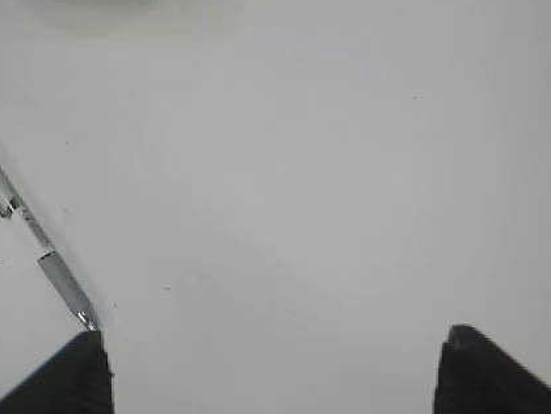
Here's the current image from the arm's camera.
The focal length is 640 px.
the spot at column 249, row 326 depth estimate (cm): 40.1
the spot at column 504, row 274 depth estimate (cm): 42.2
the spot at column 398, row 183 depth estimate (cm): 42.5
